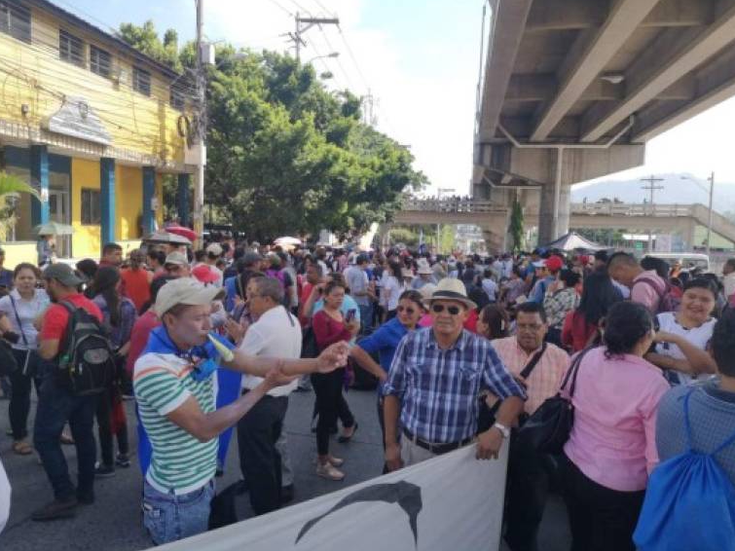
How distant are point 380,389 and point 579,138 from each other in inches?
809

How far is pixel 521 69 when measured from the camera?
573 inches

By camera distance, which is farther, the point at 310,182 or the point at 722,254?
the point at 722,254

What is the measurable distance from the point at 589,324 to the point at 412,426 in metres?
2.09

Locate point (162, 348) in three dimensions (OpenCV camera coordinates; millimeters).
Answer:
(-892, 319, 2507)

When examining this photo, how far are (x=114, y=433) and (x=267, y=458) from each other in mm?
2143

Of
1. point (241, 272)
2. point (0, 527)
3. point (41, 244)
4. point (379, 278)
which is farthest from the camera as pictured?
point (379, 278)

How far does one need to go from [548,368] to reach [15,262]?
45.8ft

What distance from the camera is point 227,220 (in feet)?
84.8

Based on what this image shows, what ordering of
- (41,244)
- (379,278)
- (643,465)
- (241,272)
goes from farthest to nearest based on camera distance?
(379,278) → (41,244) → (241,272) → (643,465)

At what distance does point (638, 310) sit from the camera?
2.81 metres

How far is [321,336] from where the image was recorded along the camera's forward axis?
17.9ft

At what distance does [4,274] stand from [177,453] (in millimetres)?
5559

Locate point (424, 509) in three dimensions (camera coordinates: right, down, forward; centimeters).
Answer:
(28, 115, 285)

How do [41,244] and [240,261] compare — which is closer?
[240,261]

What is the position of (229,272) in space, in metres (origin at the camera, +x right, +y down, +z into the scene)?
(-2.35, -0.06, 9.81)

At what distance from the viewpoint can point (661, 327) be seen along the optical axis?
427cm

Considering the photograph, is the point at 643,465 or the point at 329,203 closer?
the point at 643,465

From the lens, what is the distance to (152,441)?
101 inches

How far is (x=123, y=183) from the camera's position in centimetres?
2114

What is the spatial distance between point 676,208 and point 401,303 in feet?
164

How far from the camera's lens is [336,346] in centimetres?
287

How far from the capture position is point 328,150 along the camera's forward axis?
2131 centimetres
